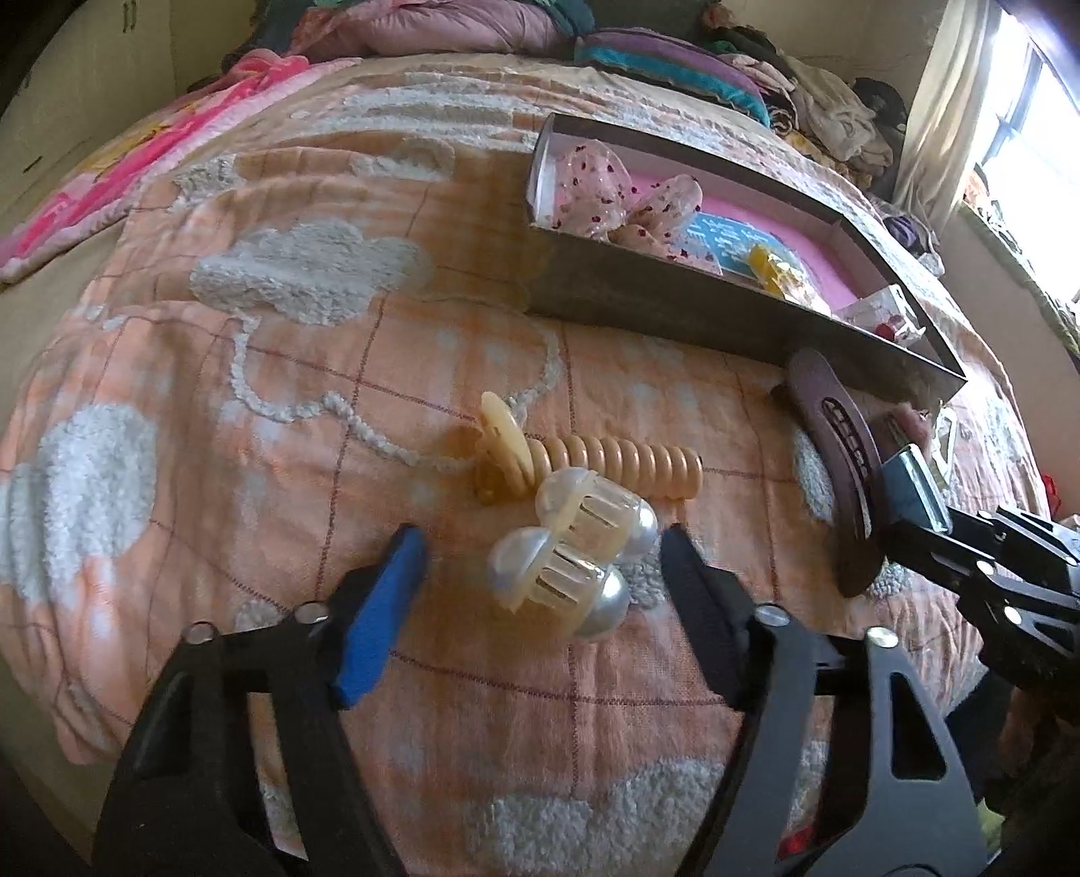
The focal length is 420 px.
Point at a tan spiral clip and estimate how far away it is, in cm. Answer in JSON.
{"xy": [515, 461], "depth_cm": 11.8}
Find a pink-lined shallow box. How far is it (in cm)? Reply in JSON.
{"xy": [579, 278], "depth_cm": 15.1}
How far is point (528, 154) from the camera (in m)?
0.280
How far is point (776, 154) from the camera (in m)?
0.536
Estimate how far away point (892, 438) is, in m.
0.160
